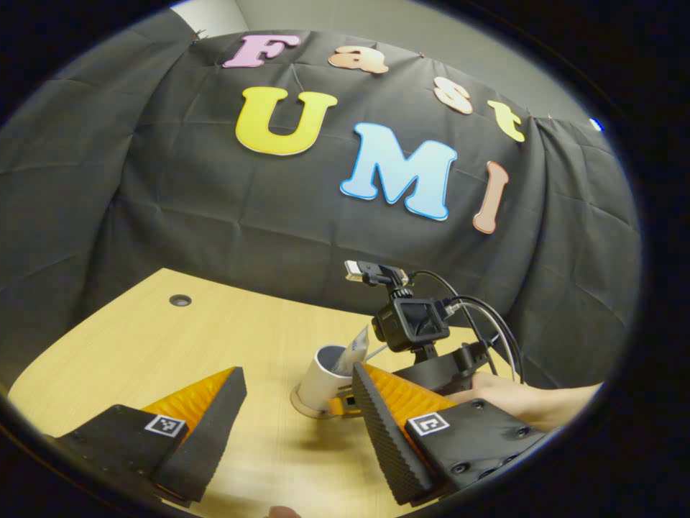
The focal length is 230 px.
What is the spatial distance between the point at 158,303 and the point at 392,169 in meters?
0.88

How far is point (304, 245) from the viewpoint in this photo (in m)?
0.80

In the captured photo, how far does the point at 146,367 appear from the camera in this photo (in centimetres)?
23.7

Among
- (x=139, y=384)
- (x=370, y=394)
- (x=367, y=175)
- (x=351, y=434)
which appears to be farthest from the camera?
(x=367, y=175)

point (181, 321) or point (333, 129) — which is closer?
point (181, 321)

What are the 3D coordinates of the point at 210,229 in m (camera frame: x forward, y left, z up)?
(0.731, 0.487, 0.131)

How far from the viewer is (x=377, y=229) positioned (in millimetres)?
822

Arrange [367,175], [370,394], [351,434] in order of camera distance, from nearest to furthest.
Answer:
1. [370,394]
2. [351,434]
3. [367,175]

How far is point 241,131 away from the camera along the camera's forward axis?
0.66m

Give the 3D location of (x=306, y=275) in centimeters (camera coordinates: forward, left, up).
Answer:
(82.8, 13.9, -6.7)

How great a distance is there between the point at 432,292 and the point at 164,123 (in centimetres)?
141.3

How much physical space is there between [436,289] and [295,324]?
633mm

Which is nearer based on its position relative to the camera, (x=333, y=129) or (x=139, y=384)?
(x=139, y=384)

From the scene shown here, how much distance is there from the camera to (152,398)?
188 millimetres

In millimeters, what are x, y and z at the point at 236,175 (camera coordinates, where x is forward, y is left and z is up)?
(699, 371, 345)

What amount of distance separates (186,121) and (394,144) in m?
0.82

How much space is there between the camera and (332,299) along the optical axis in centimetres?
86.5

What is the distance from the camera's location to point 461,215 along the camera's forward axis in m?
0.85

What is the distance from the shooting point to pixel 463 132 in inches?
30.07

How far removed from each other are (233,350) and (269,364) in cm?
8.3

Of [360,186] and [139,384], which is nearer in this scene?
[139,384]

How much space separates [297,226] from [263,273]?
0.24 metres

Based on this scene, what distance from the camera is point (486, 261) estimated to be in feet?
2.99
